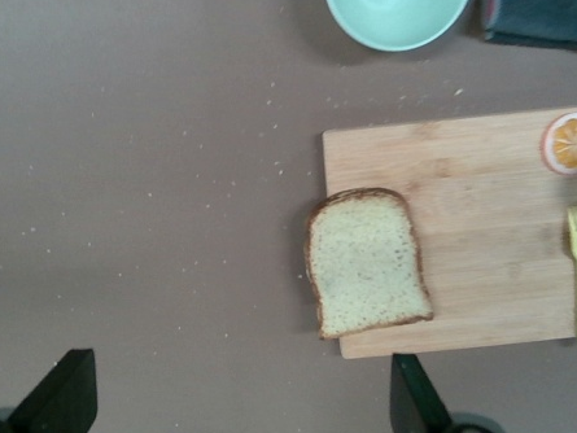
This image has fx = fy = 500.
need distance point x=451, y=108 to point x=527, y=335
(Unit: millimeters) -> 250 mm
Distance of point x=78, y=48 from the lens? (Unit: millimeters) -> 454 mm
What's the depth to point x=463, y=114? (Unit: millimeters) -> 477 mm
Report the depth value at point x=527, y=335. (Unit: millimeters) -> 531 mm
